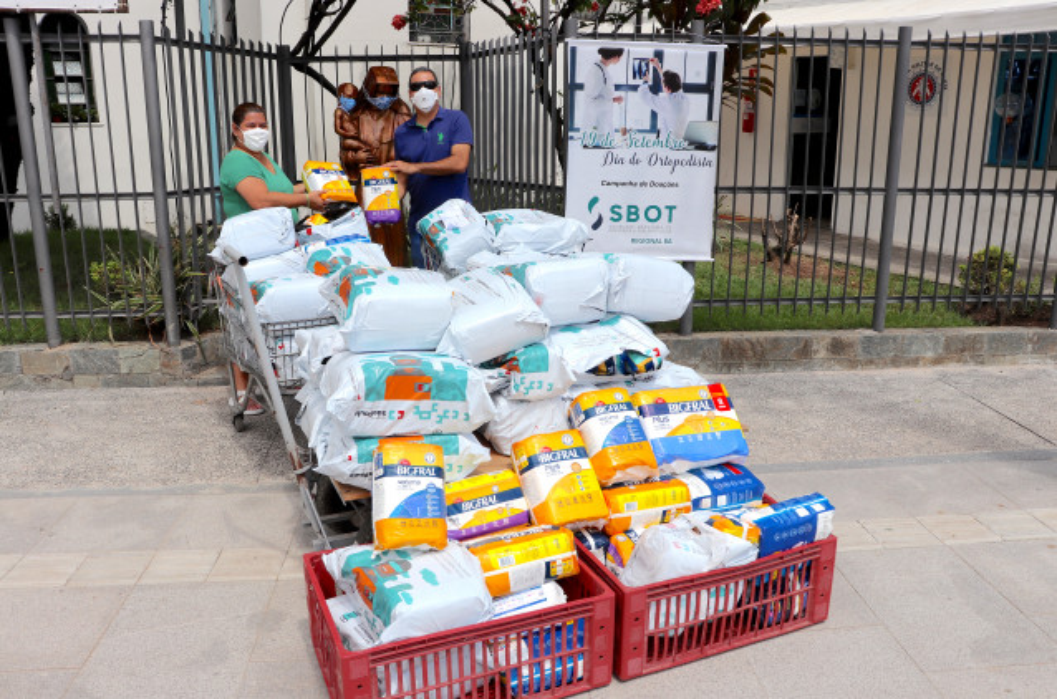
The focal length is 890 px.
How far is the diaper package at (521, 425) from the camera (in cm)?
350.4
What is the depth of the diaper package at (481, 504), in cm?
310.2
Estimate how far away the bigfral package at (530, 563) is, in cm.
286.1
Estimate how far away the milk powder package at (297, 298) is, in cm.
418.0
